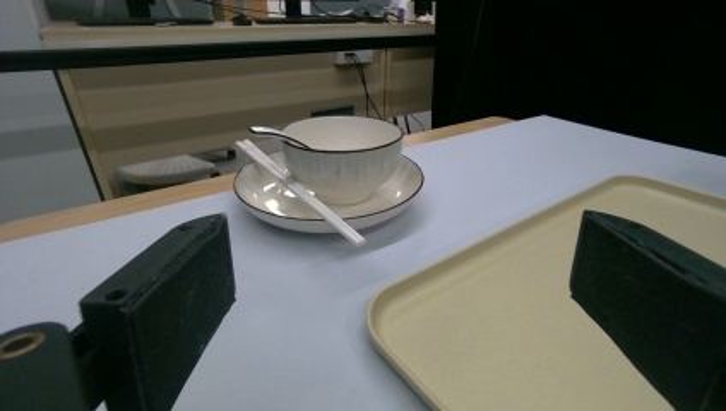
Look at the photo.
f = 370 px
> Give me the range from the camera to pixel 348,110. (Unit: cm) Answer in JSON.
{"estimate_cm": 165.0}
> Say the depth of pixel 317,286. (Unit: cm) Answer in JSON.
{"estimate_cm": 26.3}
> In this picture, how far from the camera is pixel 4,285? (Unit: cm) Answer in JSON.
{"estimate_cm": 26.4}
> Which one is less deep in the scene, pixel 214,127 or pixel 291,204? Answer in JSON.
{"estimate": "pixel 291,204"}
> If you measured from the camera, would pixel 358,129 or pixel 368,394 be closer? Answer in JSON.
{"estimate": "pixel 368,394"}
> Please compute the straight-line distance between pixel 214,127 and pixel 368,394. (Unit: cm) Answer in JSON.
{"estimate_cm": 133.0}
